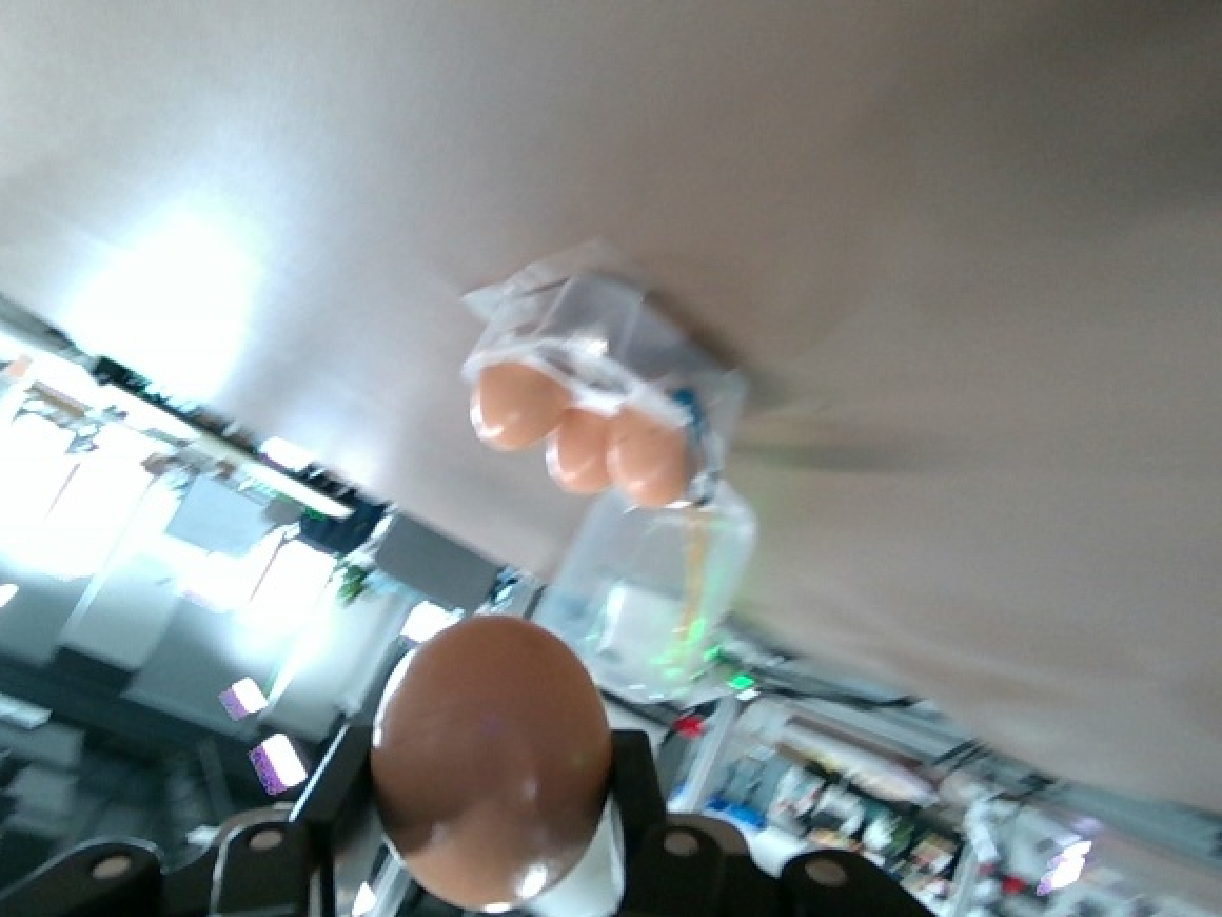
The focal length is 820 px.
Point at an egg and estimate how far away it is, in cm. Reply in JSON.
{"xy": [494, 757], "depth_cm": 14.8}
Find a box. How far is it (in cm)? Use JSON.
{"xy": [527, 315], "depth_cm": 32.5}
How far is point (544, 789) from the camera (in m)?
0.15
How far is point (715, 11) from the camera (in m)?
0.17
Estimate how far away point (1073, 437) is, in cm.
25.7
